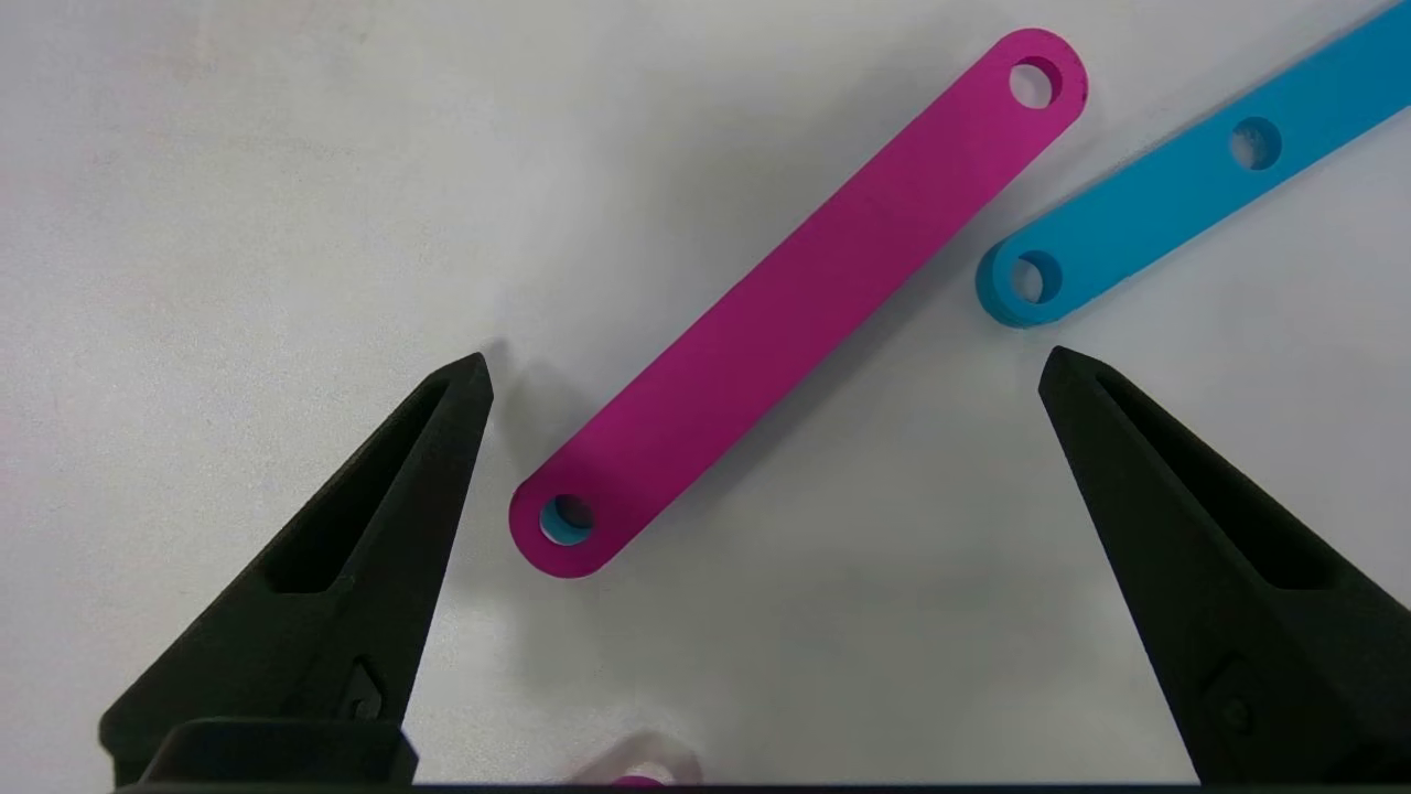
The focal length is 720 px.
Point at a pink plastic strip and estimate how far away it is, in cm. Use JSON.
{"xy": [742, 356], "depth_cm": 12.6}
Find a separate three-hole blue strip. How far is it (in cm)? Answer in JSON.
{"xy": [1173, 194], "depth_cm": 13.5}
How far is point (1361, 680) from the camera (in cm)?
6.6
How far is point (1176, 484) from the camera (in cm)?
9.0
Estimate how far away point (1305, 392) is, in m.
0.146
